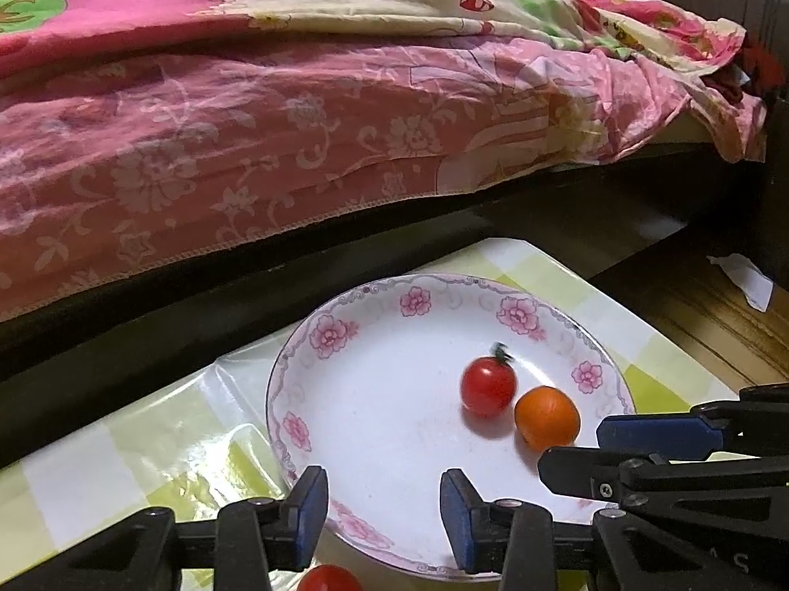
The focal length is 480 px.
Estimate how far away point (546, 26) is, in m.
0.431
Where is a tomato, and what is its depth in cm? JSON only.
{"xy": [328, 586], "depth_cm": 17.1}
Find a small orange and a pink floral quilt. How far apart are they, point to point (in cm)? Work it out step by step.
Small orange: pixel (546, 415), depth ≈ 22.0 cm
Pink floral quilt: pixel (67, 128), depth ≈ 17.3 cm
Offset in the image plane ≈ 27.1 cm
Depth offset = 22.0 − 17.3 = 4.7 cm
Straight-line distance = √(offset in the image plane² + depth offset²) = √(27.1² + 4.7²) = 27.5 cm
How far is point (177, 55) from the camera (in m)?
0.203
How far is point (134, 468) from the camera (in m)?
0.217
